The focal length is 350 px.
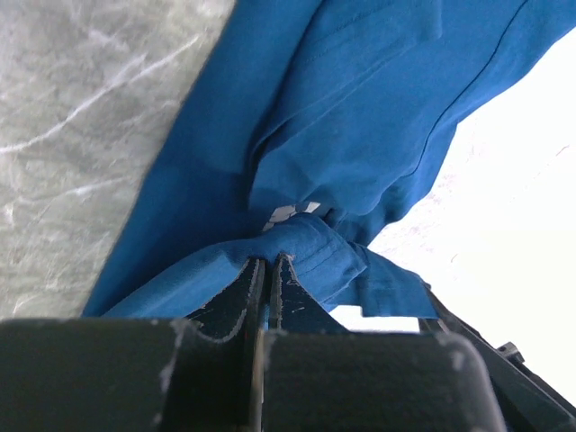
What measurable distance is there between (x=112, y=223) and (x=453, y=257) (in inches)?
24.21

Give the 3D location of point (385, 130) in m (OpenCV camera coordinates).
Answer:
(0.060, -0.053, 0.212)

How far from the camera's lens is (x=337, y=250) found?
200 millimetres

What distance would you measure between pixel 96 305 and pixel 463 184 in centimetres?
39.9

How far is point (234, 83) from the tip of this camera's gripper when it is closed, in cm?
8.0

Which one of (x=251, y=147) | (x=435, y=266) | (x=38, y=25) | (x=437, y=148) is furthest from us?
(x=435, y=266)

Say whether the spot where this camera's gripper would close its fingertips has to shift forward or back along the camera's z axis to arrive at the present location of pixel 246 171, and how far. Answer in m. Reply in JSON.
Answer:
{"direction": "forward", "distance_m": 0.048}

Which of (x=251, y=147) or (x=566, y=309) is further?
(x=566, y=309)

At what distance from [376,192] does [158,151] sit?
0.134 meters

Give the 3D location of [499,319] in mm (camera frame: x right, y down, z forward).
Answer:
(474, 226, 775)

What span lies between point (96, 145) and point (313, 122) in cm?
10.1

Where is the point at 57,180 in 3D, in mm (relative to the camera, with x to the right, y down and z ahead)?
(-98, -16, 148)

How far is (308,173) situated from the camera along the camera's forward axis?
20.4 cm

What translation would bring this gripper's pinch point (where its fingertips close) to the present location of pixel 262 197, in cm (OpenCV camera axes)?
(-0.9, -3.0, 6.4)

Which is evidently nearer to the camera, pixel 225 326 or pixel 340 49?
pixel 225 326

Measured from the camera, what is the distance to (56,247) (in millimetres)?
170

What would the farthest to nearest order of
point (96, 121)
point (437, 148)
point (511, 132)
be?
point (511, 132), point (437, 148), point (96, 121)

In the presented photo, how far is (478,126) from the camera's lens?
1.113 ft

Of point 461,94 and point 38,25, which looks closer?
point 38,25

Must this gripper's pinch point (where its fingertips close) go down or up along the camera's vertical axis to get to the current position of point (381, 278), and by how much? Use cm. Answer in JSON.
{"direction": "down", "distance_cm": 2.4}

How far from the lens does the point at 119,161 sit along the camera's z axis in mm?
159

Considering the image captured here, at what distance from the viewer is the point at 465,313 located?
818 millimetres

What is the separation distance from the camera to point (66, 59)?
0.401 feet

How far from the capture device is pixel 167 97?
0.151m

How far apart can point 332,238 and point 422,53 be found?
0.387 feet

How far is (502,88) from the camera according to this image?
0.870 ft

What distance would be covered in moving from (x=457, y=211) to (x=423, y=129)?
280 mm
